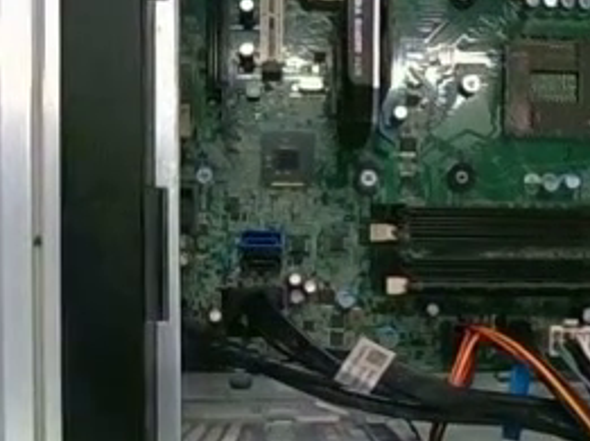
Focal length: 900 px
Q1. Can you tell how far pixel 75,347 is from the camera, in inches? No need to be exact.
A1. The camera is 8 inches from pixel 75,347.

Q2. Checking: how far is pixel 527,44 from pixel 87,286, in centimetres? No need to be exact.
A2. Straight line: 24 centimetres.

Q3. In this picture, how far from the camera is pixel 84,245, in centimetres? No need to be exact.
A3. About 21 centimetres.

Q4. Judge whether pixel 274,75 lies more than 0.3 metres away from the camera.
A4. yes

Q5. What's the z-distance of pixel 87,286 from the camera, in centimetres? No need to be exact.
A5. 21 centimetres.

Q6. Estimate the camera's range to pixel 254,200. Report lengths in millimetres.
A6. Its depth is about 370 millimetres.

